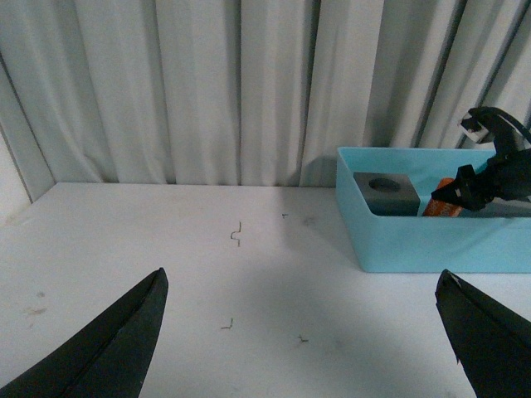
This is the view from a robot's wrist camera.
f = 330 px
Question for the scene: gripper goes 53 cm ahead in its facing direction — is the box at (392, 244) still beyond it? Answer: No
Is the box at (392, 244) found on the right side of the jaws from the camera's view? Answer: Yes
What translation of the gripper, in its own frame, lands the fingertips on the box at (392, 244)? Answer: Right by 16.0 cm / down by 19.7 cm / forward by 27.7 cm
